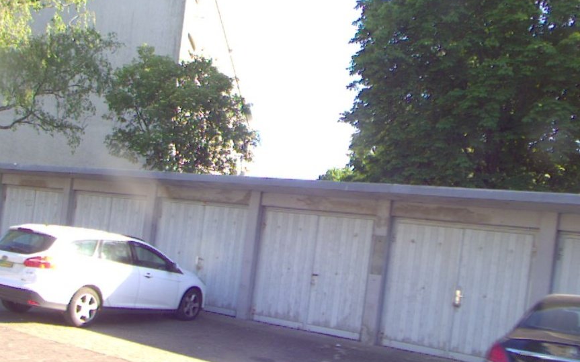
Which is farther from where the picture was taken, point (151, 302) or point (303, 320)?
point (303, 320)

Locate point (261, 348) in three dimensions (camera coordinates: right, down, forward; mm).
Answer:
(-462, 2639, 10598)

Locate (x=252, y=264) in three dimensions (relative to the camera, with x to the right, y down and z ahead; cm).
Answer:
(-77, 164, 1336)

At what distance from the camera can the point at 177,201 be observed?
1482 cm

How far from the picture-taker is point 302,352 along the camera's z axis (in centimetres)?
1065

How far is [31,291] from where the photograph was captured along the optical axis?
962cm

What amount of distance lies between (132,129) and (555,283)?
763 inches

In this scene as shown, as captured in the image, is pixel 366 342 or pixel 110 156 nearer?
pixel 366 342

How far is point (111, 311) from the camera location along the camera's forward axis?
10654 mm

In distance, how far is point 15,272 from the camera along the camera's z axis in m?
9.83

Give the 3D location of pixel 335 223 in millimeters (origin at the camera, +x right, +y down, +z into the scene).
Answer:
(863, 796, 12688)

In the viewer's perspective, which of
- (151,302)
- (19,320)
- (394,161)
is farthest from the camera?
(394,161)

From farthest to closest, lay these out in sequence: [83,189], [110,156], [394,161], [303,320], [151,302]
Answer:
[110,156]
[394,161]
[83,189]
[303,320]
[151,302]

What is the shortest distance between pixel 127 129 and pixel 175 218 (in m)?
11.9

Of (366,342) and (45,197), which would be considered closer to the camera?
(366,342)

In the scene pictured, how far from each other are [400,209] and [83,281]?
556 cm

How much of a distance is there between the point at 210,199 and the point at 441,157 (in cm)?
878

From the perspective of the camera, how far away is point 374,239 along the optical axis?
481 inches

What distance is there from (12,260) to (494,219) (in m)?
7.69

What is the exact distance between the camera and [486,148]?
20.7 m

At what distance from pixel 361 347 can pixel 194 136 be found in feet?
38.7

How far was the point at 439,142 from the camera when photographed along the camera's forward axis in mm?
19996

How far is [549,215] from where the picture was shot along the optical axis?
34.7 feet
